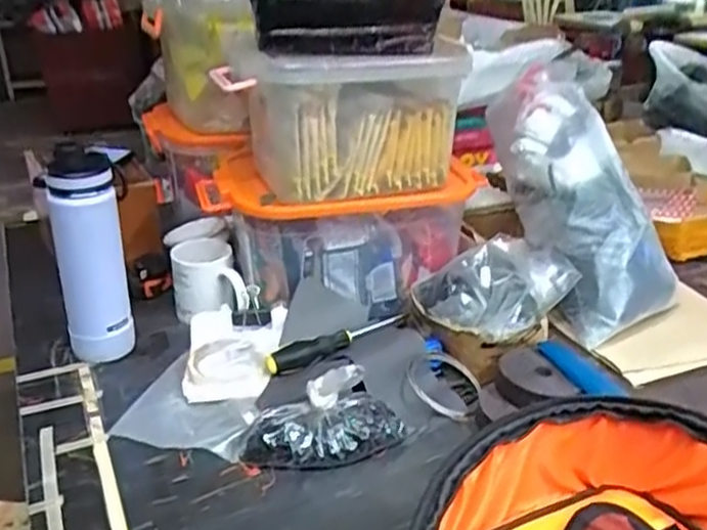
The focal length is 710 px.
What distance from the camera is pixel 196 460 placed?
716 millimetres

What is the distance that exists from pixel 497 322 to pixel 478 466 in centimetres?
26.0

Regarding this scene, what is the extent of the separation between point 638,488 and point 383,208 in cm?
43.5

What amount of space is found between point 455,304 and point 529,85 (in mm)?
355

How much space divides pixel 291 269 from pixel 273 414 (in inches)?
8.73

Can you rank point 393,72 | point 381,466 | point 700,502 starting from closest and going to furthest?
point 700,502, point 381,466, point 393,72

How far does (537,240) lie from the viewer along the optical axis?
0.946 meters

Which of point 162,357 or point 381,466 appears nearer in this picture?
point 381,466

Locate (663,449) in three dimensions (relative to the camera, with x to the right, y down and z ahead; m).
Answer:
(0.288, 0.172, 0.649)

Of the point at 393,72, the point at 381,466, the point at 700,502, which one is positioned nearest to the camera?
the point at 700,502

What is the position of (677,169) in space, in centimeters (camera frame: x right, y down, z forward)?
(60.5, -17.9, 130.1)

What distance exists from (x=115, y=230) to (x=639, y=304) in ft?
2.132

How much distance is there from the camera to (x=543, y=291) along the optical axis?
34.76 inches

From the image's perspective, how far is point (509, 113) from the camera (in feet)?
3.307

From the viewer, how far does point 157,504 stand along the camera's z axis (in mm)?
670

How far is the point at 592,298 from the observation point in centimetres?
88.8

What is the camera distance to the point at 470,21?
4.149 ft

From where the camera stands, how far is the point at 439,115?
33.77 inches

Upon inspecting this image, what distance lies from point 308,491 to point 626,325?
1.465ft

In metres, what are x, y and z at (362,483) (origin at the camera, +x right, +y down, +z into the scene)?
(0.009, 0.219, 0.708)

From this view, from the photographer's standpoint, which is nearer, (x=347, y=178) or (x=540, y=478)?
(x=540, y=478)

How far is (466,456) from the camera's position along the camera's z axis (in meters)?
0.569

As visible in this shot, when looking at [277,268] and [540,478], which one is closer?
[540,478]
